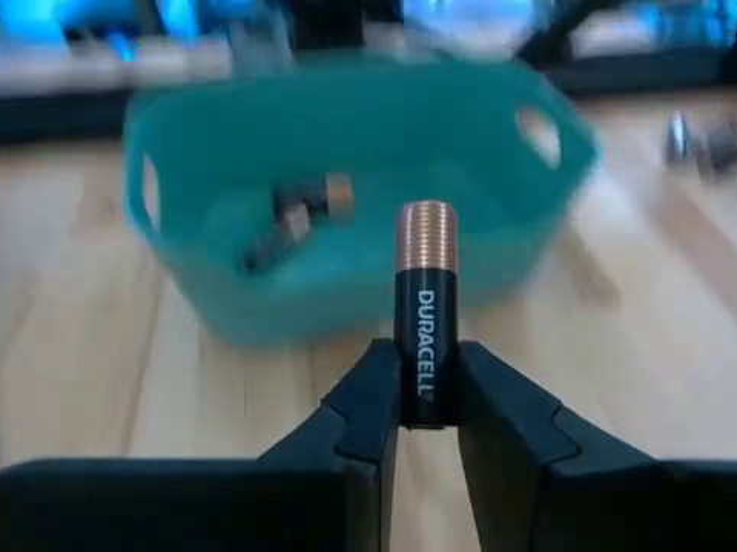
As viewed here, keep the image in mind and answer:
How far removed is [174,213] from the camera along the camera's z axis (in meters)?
0.26

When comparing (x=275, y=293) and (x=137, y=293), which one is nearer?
(x=275, y=293)

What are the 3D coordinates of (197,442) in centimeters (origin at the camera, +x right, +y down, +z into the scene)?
(-7.1, 6.9, 20.7)

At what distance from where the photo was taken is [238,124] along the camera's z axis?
11.27 inches

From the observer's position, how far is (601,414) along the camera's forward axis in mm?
213

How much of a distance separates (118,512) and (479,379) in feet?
0.20

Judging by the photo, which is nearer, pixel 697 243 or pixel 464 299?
pixel 464 299

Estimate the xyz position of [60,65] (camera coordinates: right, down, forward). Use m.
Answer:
(-0.293, -0.201, 0.479)

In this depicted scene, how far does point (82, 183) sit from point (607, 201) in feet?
1.16

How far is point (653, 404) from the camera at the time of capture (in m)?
0.22

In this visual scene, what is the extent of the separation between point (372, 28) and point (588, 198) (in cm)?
21.4

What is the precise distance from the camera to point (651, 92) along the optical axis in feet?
1.39

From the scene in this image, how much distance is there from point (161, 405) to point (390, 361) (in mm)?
164

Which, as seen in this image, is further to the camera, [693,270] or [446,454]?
[693,270]

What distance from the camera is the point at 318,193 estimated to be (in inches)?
12.03

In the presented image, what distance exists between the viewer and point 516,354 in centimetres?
23.6

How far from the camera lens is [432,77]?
0.30m
